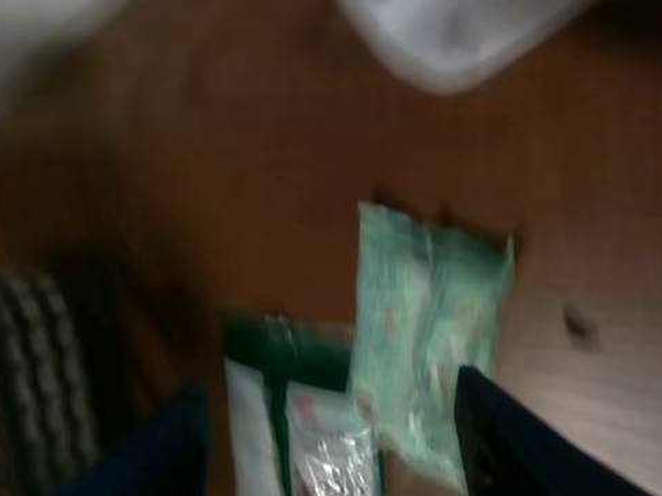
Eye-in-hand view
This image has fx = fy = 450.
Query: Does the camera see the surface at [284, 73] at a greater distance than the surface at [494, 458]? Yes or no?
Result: Yes
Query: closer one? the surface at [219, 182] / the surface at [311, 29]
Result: The surface at [311, 29]
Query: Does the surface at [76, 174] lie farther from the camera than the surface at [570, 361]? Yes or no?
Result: Yes
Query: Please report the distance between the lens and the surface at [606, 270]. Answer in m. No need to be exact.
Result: Approx. 0.18 m
